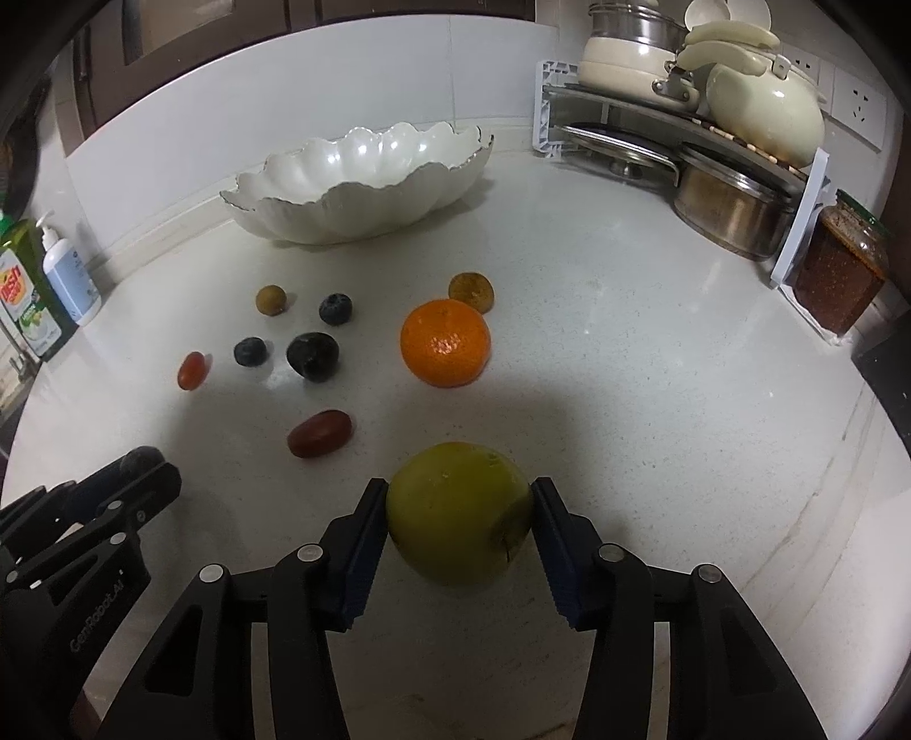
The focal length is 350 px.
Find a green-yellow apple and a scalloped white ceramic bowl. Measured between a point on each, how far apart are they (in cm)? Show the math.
Green-yellow apple: at (459, 516), depth ≈ 8.9 cm
Scalloped white ceramic bowl: at (364, 187), depth ≈ 20.6 cm
Difference in the image plane ≈ 18.5 cm
Depth difference = 20.6 - 8.9 = 11.7 cm
Distance = √(difference in the image plane² + depth difference²) = √(18.5² + 11.7²) = 21.9 cm
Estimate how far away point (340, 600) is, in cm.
6.2
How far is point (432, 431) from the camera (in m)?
0.165
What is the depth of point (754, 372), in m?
0.181
